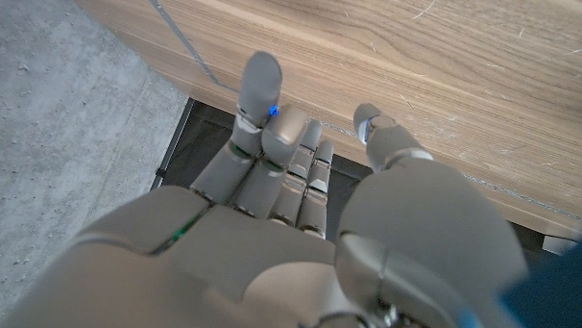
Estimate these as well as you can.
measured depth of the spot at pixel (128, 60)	540 mm
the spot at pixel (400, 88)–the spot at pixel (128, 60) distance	616 mm
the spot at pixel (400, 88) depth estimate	266 mm
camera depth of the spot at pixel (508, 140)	279 mm
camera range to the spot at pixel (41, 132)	424 mm
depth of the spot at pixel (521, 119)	232 mm
